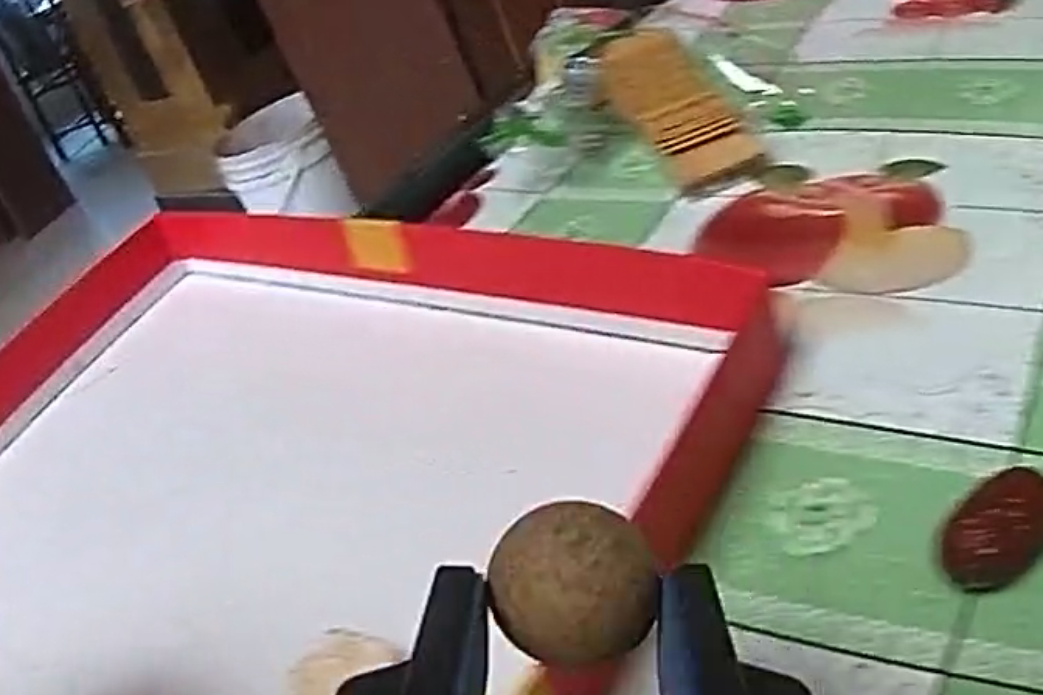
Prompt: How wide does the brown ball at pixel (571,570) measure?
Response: 20 mm

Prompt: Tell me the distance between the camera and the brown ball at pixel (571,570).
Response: 109 mm

